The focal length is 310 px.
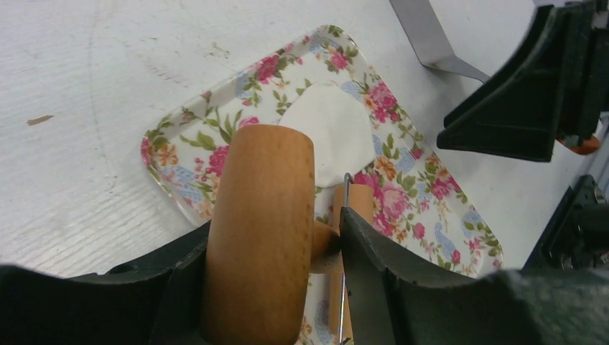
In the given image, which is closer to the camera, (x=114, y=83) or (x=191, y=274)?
(x=191, y=274)

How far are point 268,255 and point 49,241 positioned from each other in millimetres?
159

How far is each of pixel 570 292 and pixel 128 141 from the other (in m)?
0.22

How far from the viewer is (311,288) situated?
230mm

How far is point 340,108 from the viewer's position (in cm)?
27.6

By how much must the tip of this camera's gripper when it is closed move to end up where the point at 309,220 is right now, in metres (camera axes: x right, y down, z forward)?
(0.007, -0.004, -0.059)

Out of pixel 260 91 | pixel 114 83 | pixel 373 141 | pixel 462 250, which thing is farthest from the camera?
pixel 462 250

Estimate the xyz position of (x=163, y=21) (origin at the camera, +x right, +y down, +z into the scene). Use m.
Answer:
(-0.103, -0.115, 0.228)

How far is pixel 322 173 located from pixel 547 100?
0.17 metres

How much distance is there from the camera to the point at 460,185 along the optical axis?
0.34 meters

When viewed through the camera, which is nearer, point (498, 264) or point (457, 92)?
point (498, 264)

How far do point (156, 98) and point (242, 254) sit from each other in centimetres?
17.5

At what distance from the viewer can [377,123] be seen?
300 millimetres

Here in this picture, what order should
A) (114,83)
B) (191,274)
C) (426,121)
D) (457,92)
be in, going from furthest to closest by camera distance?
(457,92), (426,121), (114,83), (191,274)

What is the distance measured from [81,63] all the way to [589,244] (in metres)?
0.58

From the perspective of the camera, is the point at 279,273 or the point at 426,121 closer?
the point at 279,273

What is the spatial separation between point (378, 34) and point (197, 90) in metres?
0.21

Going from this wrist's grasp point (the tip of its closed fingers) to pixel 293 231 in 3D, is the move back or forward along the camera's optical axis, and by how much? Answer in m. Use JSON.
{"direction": "back", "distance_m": 0.065}

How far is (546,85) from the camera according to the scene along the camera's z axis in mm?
211

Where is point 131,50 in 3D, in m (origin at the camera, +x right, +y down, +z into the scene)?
(-0.119, -0.087, 0.213)

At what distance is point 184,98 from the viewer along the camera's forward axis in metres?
0.22

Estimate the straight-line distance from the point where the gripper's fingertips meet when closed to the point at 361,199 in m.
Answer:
0.10

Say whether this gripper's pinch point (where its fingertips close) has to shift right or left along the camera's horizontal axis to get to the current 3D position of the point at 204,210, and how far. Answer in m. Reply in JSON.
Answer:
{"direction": "left", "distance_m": 0.061}

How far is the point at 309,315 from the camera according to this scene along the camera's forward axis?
224mm

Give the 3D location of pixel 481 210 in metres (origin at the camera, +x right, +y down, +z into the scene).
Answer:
(0.199, 0.038, 0.343)

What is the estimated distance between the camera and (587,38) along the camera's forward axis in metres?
0.19

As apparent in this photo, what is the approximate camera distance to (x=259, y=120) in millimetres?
242
